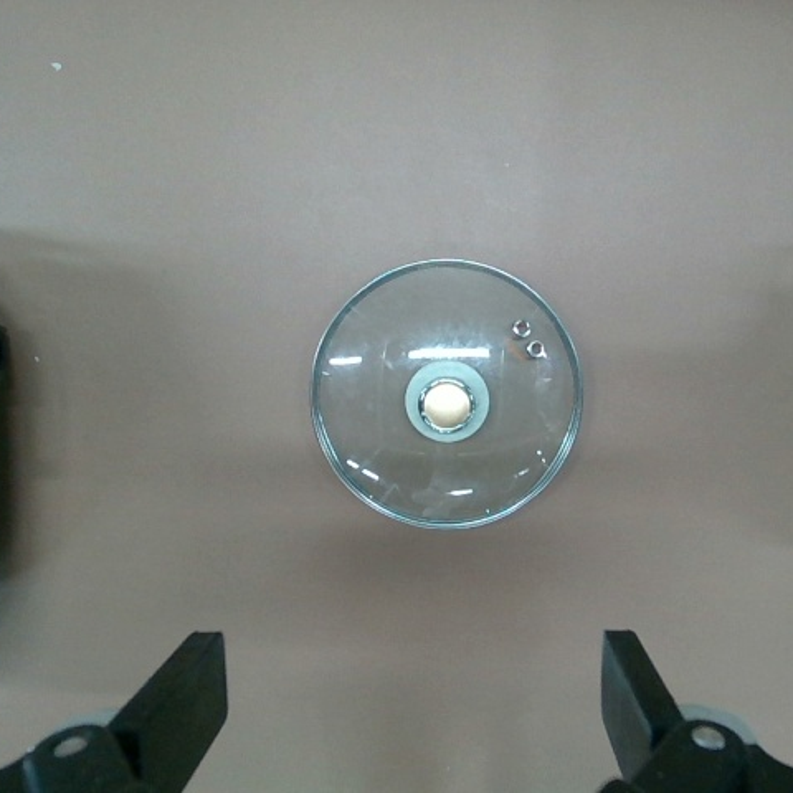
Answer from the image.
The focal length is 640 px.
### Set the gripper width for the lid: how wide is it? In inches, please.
9.4

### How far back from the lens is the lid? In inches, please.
22.6

